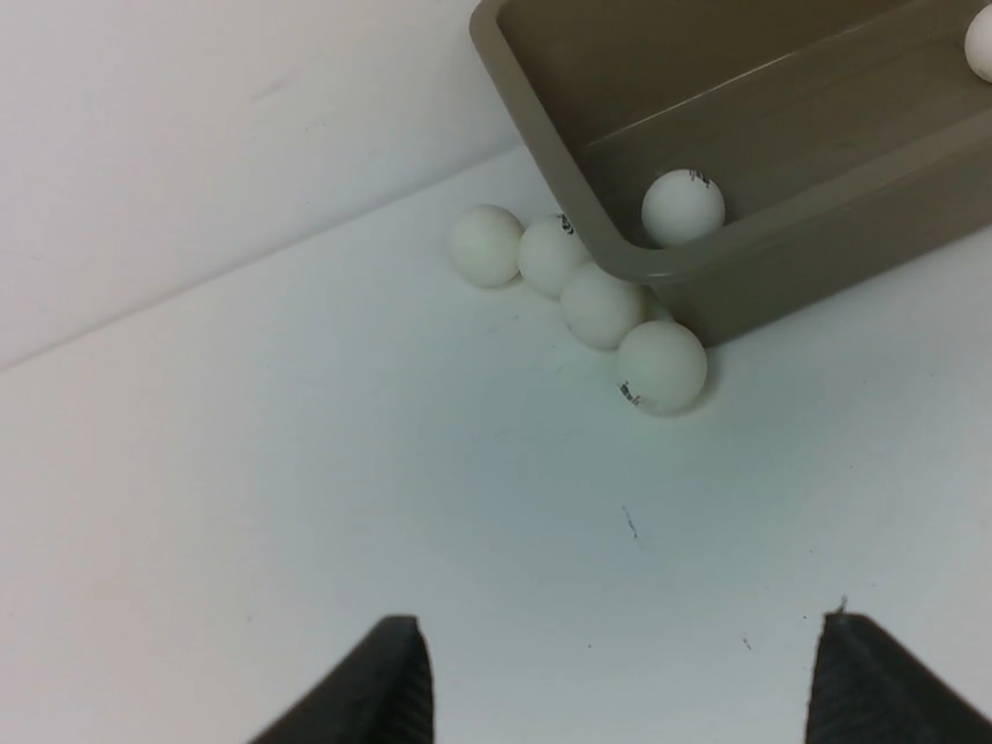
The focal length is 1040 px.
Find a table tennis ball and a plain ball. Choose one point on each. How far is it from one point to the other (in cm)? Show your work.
Table tennis ball: pixel (681, 203), depth ≈ 46.1 cm
Plain ball: pixel (486, 232), depth ≈ 50.6 cm
Gap across the image ≈ 9.1 cm
Depth gap = 50.6 − 46.1 = 4.5 cm
Total distance = √(gap across the image² + depth gap²) = √(9.1² + 4.5²) = 10.2 cm
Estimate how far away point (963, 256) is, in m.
0.473
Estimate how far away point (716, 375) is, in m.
0.459
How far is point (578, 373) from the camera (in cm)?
47.6
